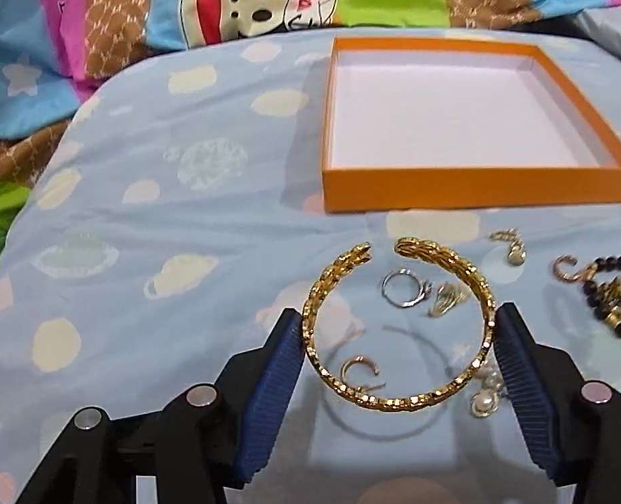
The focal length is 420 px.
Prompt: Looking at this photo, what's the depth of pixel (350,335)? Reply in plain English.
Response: From where the picture was taken, pixel (350,335) is about 19 centimetres away.

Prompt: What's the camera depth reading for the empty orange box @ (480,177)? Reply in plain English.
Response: Relative to the camera, the empty orange box @ (480,177) sits at a depth of 22 centimetres.

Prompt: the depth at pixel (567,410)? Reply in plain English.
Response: The z-distance from the camera to pixel (567,410) is 7 centimetres.

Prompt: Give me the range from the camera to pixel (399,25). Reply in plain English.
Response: The camera is separated from pixel (399,25) by 46 centimetres.

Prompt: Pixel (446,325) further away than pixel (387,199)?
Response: No.

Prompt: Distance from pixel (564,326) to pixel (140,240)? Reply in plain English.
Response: The real-world distance between pixel (140,240) and pixel (564,326) is approximately 25 centimetres.

